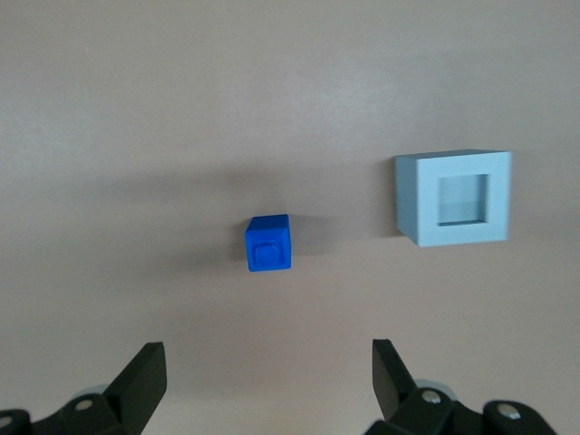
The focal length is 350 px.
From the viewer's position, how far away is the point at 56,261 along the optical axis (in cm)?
44.2

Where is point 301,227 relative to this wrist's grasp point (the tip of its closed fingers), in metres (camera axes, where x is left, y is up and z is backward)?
(-0.019, 0.042, -0.279)

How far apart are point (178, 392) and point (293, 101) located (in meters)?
0.42

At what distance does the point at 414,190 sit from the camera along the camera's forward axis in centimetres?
35.7

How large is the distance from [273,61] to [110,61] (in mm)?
184

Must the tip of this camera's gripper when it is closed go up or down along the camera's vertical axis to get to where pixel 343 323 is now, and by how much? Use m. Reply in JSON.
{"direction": "down", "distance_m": 0.088}

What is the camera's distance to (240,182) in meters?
0.42

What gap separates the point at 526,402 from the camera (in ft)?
1.61

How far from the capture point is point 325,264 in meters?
0.45

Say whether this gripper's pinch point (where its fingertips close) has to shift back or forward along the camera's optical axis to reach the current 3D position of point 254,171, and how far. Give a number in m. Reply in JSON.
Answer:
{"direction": "forward", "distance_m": 0.264}

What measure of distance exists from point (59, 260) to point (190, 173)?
20.8 centimetres

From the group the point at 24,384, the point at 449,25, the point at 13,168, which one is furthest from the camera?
the point at 24,384

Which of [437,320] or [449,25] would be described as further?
[437,320]

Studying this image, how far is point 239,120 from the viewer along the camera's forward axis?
0.41m

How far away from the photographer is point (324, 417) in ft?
1.63

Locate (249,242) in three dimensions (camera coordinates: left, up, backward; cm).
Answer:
(4.5, -2.5, -35.7)

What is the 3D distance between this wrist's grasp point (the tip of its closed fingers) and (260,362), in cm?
35.4

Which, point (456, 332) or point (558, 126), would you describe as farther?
point (456, 332)

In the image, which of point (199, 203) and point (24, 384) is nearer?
point (199, 203)

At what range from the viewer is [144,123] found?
0.41m

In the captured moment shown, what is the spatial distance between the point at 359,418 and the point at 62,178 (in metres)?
0.51

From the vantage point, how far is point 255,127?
1.337ft

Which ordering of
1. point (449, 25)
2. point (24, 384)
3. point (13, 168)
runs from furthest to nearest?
point (24, 384)
point (13, 168)
point (449, 25)

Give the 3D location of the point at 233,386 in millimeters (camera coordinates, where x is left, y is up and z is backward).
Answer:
(85, -235, -484)

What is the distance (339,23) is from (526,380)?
0.53 meters

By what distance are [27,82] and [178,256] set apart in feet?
0.86

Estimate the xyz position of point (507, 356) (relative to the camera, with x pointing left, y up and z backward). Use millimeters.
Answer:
(-294, -191, -475)
